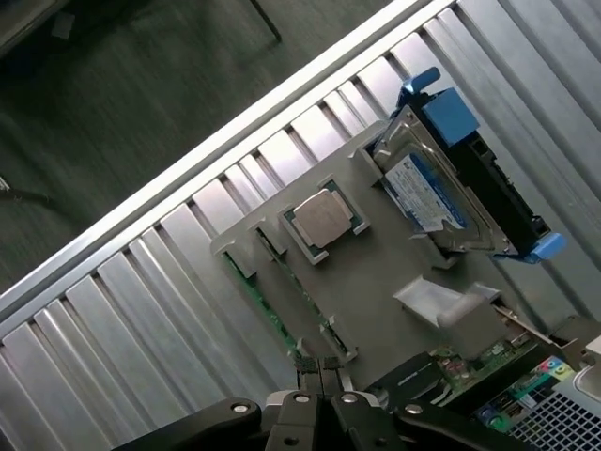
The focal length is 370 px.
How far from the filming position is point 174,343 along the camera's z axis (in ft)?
1.174

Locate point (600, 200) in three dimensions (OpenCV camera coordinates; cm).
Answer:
(28.5, -2.8, 34.6)

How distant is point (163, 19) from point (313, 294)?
129.0 cm

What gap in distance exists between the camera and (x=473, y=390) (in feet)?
1.103

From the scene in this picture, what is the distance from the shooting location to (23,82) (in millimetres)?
1269

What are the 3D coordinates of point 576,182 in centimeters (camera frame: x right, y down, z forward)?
(26.3, -4.5, 34.7)

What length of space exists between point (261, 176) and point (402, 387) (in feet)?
0.732

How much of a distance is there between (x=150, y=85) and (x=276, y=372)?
46.85 inches

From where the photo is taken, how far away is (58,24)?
126.0cm

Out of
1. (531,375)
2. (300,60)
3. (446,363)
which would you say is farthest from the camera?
(300,60)

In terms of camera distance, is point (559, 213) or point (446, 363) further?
point (559, 213)

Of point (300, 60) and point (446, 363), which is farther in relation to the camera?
point (300, 60)

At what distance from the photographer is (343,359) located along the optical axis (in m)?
0.321

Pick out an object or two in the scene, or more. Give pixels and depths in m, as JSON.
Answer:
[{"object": "grey holder", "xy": [376, 283], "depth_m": 0.345}]

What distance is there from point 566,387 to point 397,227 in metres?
0.182

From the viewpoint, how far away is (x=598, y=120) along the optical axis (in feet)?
1.144

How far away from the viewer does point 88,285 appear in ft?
1.190

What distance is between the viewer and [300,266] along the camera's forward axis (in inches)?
13.68
